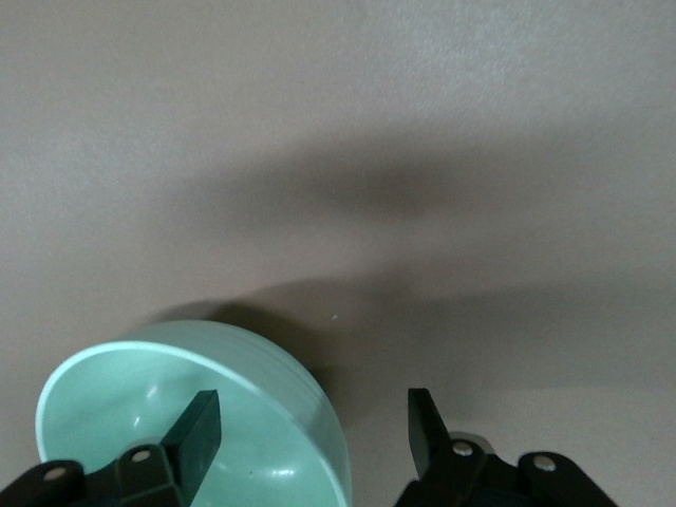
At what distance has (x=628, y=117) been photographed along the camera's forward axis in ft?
0.42

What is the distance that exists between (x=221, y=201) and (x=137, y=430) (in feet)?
0.40

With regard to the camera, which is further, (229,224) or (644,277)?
(229,224)

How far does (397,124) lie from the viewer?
0.476ft

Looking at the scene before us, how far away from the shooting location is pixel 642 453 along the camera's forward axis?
0.540 feet

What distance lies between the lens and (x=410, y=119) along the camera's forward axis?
14.4 cm

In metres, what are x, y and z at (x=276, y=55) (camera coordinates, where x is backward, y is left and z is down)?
(-0.146, 0.023, -0.072)

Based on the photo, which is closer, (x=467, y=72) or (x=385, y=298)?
(x=467, y=72)

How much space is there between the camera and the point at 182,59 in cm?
15.5

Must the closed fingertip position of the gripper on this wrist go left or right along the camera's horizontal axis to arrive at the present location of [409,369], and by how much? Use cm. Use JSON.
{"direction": "right", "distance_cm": 4.1}

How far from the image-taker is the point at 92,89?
0.553 ft

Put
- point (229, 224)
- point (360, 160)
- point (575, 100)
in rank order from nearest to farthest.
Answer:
point (575, 100), point (360, 160), point (229, 224)

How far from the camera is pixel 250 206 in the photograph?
0.17 meters

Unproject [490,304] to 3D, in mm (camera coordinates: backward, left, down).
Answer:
(-160, -59, 19)

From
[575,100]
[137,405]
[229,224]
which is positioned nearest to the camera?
[575,100]

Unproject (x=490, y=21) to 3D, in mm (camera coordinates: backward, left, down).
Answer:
(-127, -47, -73)

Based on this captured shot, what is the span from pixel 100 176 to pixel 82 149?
14 millimetres

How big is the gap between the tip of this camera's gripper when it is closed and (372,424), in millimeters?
44

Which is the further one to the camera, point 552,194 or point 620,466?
point 620,466

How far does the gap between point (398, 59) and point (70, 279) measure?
0.622ft

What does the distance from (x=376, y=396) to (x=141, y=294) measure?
124mm

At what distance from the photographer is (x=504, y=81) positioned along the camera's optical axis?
13.2 centimetres

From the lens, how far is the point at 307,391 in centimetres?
15.5

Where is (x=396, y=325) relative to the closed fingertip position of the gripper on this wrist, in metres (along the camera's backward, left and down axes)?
(-0.009, -0.034, -0.030)

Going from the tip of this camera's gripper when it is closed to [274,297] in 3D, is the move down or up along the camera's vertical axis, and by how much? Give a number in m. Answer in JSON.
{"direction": "up", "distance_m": 0.041}

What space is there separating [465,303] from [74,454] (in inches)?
7.15

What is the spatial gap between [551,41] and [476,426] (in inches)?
5.97
